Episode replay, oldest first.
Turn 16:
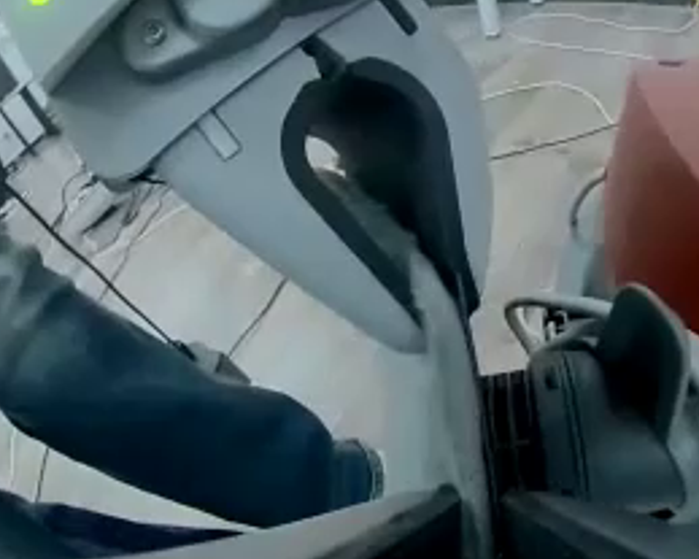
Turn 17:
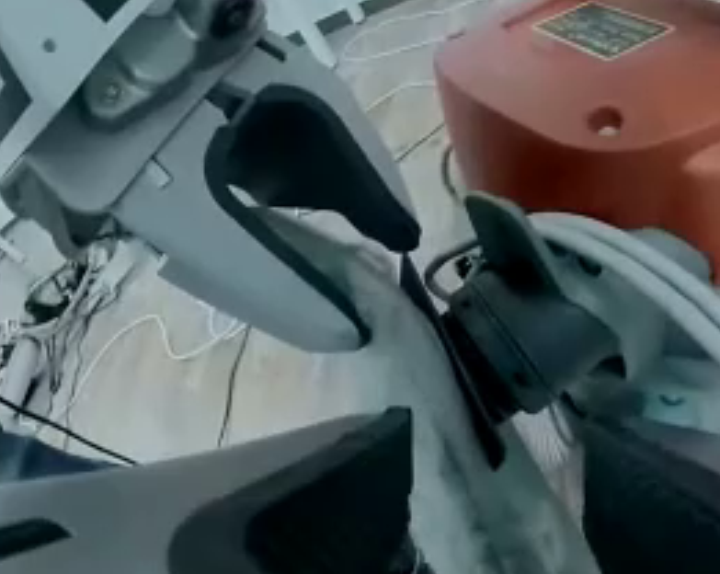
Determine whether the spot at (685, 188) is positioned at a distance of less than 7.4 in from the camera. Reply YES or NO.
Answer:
YES
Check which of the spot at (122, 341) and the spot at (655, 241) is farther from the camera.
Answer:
spot at (122, 341)
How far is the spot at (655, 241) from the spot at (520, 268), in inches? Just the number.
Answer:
2.0
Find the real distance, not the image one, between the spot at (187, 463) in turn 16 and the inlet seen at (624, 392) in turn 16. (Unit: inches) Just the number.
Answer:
14.0
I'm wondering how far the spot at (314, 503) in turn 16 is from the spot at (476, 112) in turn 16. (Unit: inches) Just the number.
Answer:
16.3
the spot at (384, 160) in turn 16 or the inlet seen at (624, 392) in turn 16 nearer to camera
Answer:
inlet seen at (624, 392) in turn 16
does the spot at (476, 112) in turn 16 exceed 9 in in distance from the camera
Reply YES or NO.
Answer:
NO
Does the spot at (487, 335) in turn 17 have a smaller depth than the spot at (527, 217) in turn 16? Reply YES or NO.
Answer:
YES
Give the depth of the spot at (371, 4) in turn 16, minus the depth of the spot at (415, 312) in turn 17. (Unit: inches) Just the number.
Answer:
-2.1
